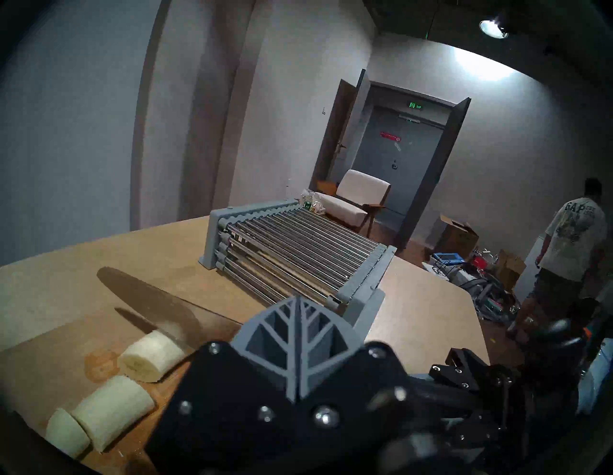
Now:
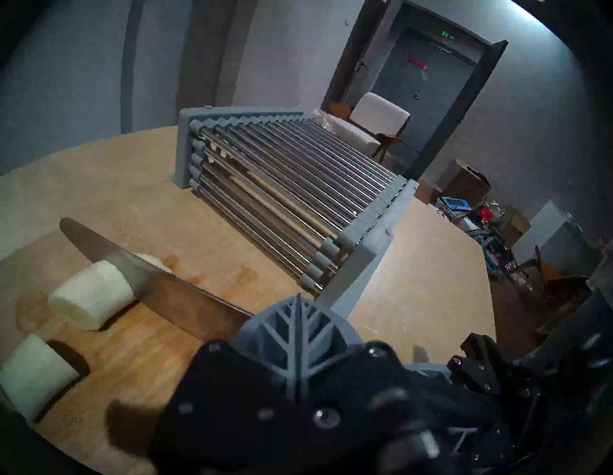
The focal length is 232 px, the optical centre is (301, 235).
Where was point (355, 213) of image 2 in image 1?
[347, 276]
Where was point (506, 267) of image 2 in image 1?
[511, 310]
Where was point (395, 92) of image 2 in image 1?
[374, 165]
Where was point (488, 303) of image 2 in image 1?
[480, 341]
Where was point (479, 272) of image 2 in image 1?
[467, 314]
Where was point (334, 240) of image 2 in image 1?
[334, 297]
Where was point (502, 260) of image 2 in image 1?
[505, 305]
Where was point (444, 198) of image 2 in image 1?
[436, 255]
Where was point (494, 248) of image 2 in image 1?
[495, 294]
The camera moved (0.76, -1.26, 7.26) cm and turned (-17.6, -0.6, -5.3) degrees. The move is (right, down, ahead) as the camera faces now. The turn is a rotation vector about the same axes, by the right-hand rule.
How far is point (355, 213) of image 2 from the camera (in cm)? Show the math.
Match in image 1: (347, 276)
Lens distortion: small
Corrected for the turn = (347, 276) rotated by (17.6, 0.6, 5.3) degrees = (348, 208)
Parallax in x = 348 - 355 = -7 px, too small to triangulate
Estimated depth ~ 20.5 cm
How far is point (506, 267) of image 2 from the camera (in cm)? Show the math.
Match in image 1: (511, 310)
Lens distortion: too large to triangulate
Estimated depth ~ 224.8 cm
